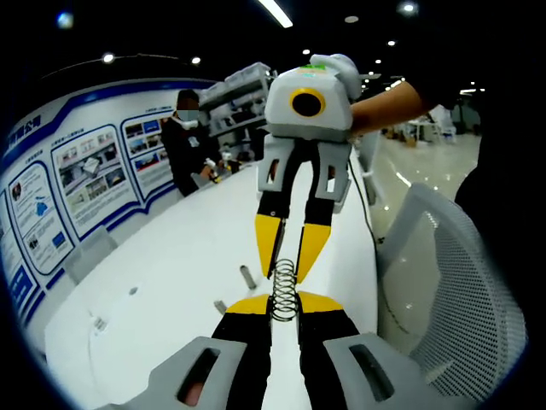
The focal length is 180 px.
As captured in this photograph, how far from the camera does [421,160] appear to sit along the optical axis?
2.764 m

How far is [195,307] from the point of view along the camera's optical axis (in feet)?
0.997

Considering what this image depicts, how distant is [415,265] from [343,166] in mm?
222

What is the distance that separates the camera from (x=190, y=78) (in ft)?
7.651

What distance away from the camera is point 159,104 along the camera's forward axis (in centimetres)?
189.9

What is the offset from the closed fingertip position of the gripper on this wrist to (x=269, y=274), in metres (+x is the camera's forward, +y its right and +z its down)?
(0.014, -0.010, -0.010)

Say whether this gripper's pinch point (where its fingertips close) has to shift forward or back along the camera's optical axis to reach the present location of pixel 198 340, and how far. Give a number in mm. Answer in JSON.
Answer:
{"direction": "back", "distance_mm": 63}

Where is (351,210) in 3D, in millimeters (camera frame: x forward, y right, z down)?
(499, 216, 4)

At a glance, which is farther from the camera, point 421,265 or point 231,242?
point 231,242

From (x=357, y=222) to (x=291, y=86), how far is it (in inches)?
15.83

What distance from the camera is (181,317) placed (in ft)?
0.922

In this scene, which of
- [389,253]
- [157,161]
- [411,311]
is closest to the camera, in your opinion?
[411,311]

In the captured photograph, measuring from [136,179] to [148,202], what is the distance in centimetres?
33.4

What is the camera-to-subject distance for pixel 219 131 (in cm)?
239.4

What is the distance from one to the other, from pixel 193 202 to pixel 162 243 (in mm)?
444

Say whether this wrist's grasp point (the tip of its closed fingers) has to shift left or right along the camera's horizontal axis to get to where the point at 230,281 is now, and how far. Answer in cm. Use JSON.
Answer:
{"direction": "left", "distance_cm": 10.7}

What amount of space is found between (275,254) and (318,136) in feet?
0.353

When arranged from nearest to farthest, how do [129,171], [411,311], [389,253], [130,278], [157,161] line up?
[411,311]
[389,253]
[130,278]
[129,171]
[157,161]

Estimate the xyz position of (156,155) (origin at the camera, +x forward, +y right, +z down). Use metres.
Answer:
(1.968, -1.649, -0.722)

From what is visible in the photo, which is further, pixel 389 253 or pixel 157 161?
pixel 157 161

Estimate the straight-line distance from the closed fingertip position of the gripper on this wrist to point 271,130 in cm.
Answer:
13.9

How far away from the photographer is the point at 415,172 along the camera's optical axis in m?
2.382

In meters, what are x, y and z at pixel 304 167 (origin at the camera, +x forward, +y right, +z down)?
(1.087, 0.159, -0.255)

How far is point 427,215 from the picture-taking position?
0.205 m

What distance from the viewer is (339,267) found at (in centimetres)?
32.3

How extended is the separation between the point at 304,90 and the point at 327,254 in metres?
0.327

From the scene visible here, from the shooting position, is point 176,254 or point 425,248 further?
point 176,254
